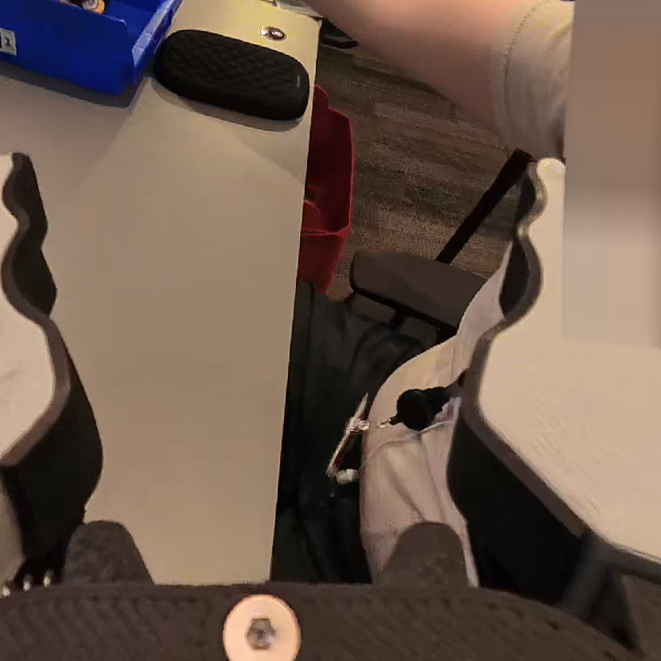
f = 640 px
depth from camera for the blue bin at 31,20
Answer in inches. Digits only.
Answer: 22.0
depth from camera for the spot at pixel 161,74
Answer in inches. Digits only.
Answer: 26.4
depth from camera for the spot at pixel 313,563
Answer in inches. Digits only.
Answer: 24.4
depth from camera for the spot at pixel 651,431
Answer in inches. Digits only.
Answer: 3.1
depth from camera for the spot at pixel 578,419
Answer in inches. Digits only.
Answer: 3.1
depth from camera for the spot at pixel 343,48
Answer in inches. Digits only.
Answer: 83.9
